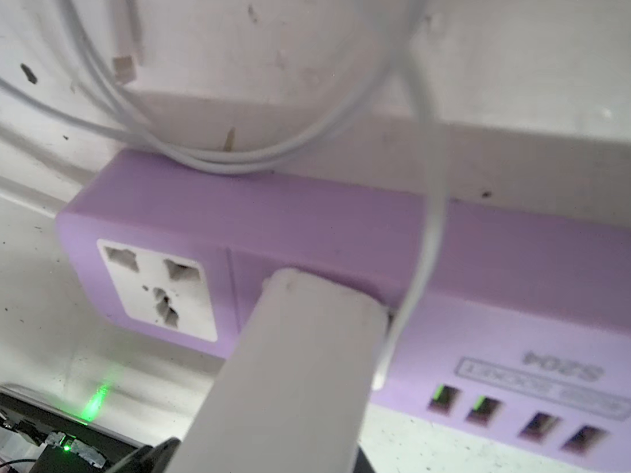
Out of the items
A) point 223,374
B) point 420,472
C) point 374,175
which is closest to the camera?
point 223,374

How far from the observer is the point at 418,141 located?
8.3cm

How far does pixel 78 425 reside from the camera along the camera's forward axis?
31.0cm

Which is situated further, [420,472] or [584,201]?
[420,472]

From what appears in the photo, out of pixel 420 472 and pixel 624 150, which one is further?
pixel 420 472

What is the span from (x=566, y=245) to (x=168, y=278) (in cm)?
8.5

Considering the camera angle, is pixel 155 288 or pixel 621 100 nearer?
pixel 621 100

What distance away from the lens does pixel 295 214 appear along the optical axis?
8.7 centimetres

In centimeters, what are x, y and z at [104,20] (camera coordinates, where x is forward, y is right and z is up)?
(7.7, -4.5, 4.3)

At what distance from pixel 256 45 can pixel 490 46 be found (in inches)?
1.63

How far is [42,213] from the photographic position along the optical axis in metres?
0.12

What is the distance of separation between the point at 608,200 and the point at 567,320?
0.03 metres

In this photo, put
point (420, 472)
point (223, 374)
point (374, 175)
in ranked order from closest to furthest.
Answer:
point (223, 374)
point (374, 175)
point (420, 472)

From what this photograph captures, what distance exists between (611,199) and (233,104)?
3.05 inches

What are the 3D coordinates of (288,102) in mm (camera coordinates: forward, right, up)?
(82, -6, 27)

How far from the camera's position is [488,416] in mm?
97

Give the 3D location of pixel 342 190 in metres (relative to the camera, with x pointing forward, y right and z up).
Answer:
(0.092, 0.006, 0.010)

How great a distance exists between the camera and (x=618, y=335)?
0.07m

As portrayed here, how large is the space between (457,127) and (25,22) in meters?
0.10

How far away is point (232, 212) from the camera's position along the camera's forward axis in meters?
0.09

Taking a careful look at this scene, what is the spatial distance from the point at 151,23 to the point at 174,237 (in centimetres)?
4.2

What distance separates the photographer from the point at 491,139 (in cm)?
8.0

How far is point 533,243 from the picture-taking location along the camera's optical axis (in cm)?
8.5
